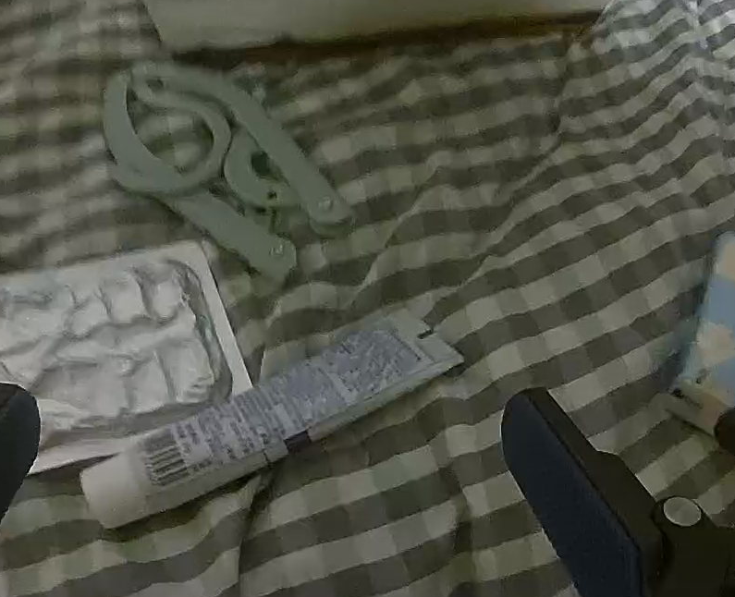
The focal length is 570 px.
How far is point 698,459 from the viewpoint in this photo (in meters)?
0.178

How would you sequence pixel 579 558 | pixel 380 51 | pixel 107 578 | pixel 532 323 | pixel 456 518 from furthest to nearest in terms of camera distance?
pixel 380 51 → pixel 532 323 → pixel 456 518 → pixel 107 578 → pixel 579 558

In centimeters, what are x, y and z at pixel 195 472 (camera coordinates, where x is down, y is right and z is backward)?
(5.3, -4.9, -15.7)

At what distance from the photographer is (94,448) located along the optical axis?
15.5cm

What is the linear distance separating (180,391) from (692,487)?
0.180 meters

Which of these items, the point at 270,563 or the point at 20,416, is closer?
the point at 20,416

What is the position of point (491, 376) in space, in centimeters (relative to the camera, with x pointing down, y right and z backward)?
(2.6, 4.1, -18.5)

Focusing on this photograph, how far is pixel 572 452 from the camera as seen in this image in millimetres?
92

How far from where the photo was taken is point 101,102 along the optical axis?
0.204 m

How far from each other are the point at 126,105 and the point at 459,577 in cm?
21.1

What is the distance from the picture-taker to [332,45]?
0.224 meters

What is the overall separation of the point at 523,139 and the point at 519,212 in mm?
37

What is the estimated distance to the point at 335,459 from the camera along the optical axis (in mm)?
170

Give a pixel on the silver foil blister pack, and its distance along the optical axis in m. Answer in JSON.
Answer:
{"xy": [87, 340], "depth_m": 0.166}

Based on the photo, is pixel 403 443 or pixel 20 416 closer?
pixel 20 416

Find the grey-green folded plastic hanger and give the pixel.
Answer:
[212, 175]

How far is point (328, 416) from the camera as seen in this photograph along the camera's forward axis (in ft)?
0.563

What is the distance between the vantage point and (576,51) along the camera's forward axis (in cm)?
24.7

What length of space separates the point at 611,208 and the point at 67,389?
8.29 inches
